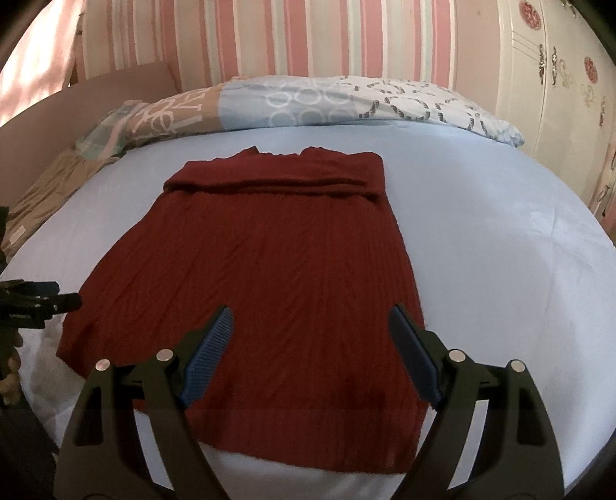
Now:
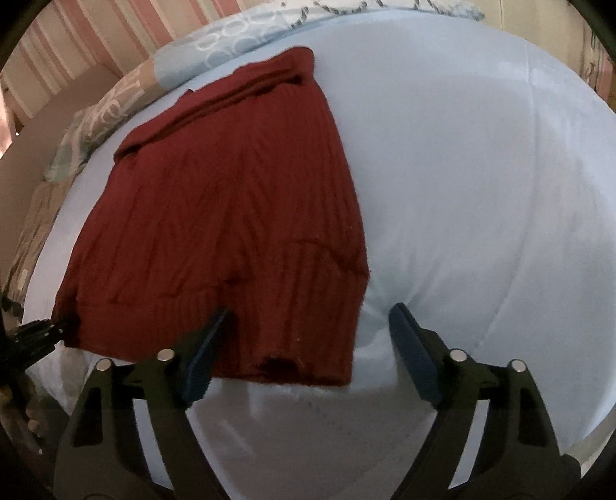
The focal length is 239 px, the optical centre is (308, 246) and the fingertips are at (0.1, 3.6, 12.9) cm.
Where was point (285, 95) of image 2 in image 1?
[362, 212]
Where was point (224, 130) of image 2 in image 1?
[297, 223]
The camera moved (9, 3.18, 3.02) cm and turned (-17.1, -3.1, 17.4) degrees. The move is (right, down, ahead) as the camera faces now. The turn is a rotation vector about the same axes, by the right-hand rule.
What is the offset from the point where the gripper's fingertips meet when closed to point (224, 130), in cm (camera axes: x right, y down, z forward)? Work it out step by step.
Same point in image 1: (297, 223)
Lens distortion: too large to triangulate
Estimated depth ≈ 24.3 cm
Right of the camera ≈ -9.7 cm
Down from the camera ≈ -13.5 cm
Offset = (right, down, depth) - fingertips = (-9.7, -13.5, 24.3) - (0.1, 3.6, 12.9) = (-9.8, -17.1, 11.4) cm
Between the fingers? no
